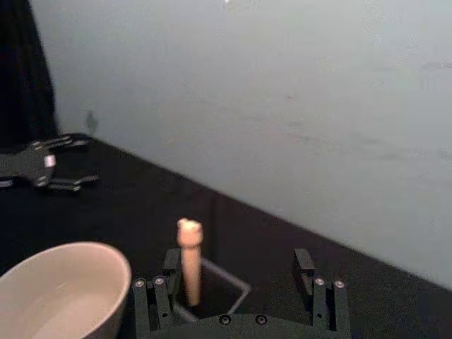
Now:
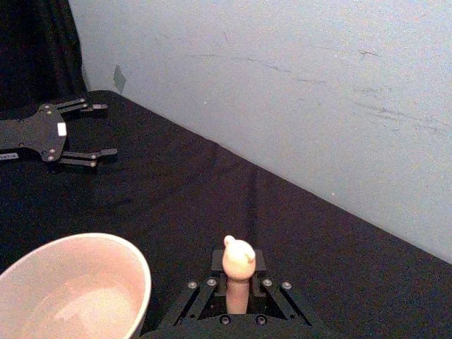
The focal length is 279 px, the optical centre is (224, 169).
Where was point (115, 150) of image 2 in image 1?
[96, 177]
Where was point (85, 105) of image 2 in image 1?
[70, 144]
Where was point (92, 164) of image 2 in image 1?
[75, 189]
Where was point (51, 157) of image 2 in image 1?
[41, 183]
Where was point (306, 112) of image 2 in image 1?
[250, 144]
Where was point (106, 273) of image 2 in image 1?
[91, 277]
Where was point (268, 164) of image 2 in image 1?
[225, 188]
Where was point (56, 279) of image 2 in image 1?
[49, 283]
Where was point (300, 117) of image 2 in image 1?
[246, 148]
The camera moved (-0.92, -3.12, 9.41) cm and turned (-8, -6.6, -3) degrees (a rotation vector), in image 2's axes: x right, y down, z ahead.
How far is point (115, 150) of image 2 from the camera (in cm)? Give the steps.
In image 1: (96, 177)
Lens distortion: small
With the camera's turn undone = (96, 177) rotated by (8, 6.6, 3) degrees = (133, 133)
Shift in x = 133 − 115 = 18 px
Pixels from centre = 133 − 224 = -91 px
Depth = (focal length × move right − pixels from centre × move ahead) ÷ shift = (279 × (-0.92) − (-91) × 9.41) ÷ 18 = (-256.68 − (-856.31)) ÷ 18 = 599.63 ÷ 18 = 33.3 cm
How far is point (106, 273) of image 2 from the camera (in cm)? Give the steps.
In image 1: (91, 277)
Lens distortion: small
With the camera's turn undone = (91, 277) rotated by (8, 6.6, 3) degrees = (129, 225)
Shift in y = 225 − 273 = -48 px
Pixels from centre = 225 − 169 = 56 px
Depth = (focal length × move down − pixels from centre × move ahead) ÷ shift = (279 × (-3.12) − 56 × 9.41) ÷ (-48) = (-870.48 − 526.96) ÷ (-48) = -1397.44 ÷ (-48) = 29.1 cm
